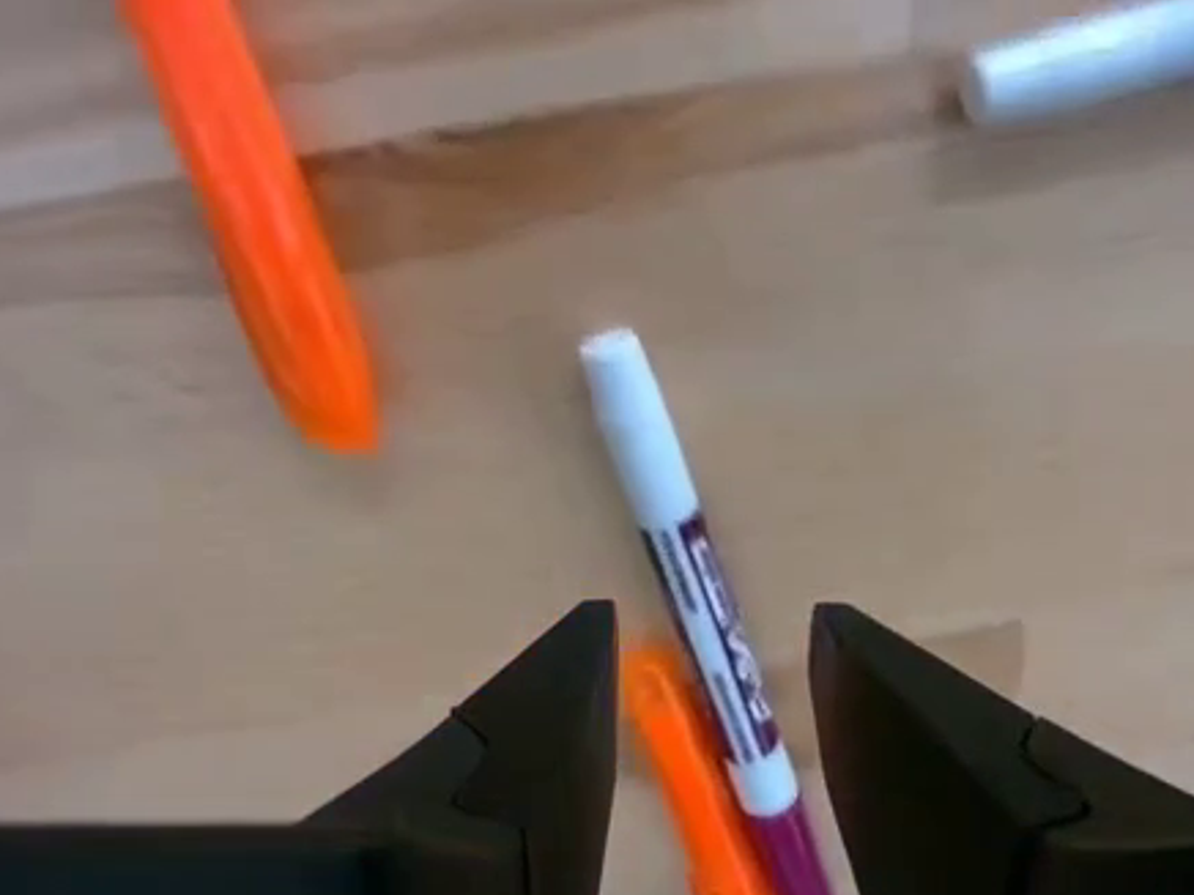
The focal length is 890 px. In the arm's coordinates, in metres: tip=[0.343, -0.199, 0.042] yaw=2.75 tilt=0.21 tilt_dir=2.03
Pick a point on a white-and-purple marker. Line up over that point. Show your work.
White-and-purple marker: pixel (696, 595)
Going straight down, the gripper lands at: (682, 528)
Error right in the image ≈ 0.003 m
Error up in the image ≈ -0.012 m
Image right, in the arm's axes = (cos(yaw), sin(yaw)) = (cos(2.75), sin(2.75)) = (-0.924, 0.382)
Image up, in the arm's axes = (-sin(yaw), cos(yaw)) = (-0.382, -0.924)
Move = error right * image right + error up * image up = 0.003 * (-0.924, 0.382) + (-0.012) * (-0.382, -0.924) = (0.002, 0.012) m
New position = tip + move = (0.343, -0.199) + (0.002, 0.012) = (0.345, -0.187) m
Distance to move = sqrt(0.002^2 + 0.012^2) = 0.012 m
Already lined up (within 0.02 m)? 0.012 < 0.02, so yes
